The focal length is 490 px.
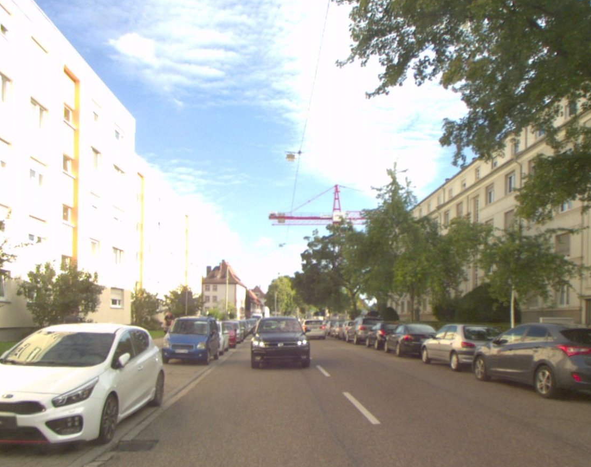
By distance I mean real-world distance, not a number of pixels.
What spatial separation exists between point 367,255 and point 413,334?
737 inches

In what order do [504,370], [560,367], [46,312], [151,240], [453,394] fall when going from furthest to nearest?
[151,240] → [46,312] → [504,370] → [453,394] → [560,367]

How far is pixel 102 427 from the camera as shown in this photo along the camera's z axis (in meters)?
5.57

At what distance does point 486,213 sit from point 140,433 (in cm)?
4248

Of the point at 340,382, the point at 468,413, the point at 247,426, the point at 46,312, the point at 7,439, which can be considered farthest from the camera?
the point at 46,312

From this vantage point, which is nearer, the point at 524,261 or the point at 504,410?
the point at 504,410

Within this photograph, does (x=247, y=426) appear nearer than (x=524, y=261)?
Yes

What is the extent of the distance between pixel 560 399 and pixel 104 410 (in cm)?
789

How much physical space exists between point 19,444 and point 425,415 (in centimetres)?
590

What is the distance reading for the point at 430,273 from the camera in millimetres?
32806

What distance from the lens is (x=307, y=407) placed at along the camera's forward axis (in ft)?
28.1

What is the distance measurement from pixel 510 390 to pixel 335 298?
66.8 metres

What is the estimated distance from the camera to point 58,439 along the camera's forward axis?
4.88 m

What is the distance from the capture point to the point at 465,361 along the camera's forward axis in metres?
13.6

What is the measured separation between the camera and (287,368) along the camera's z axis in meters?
15.4

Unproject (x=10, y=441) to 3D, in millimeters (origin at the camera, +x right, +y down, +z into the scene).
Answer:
(-3026, 2177, 4760)

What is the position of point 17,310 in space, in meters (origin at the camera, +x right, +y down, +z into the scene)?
(-12.38, 3.39, 21.03)

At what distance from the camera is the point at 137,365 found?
740cm

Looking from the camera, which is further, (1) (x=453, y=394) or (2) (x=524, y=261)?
(2) (x=524, y=261)

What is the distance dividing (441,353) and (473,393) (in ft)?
16.9

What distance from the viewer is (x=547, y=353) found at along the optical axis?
30.7 ft

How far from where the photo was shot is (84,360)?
26.3 feet

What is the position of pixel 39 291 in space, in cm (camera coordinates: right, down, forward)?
(-1135, 256, 2112)
